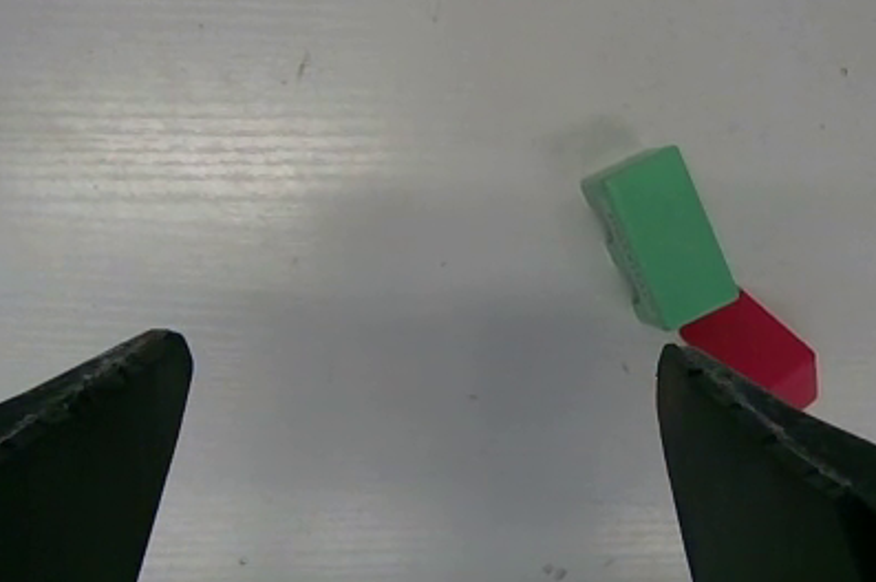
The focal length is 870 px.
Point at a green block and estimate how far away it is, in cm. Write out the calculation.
Position in the image: (645, 203)
Edge pixels: (627, 161), (697, 319)
Span in the image = sqrt((697 - 627)^2 + (319 - 161)^2) = 173 px
Actual span: about 6.0 cm
Depth = focal length * actual span / span in the image = 870 * 6.0 / 173 = 30.2 cm
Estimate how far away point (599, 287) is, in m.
0.327
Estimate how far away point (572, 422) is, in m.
0.329
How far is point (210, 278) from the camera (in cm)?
30.8
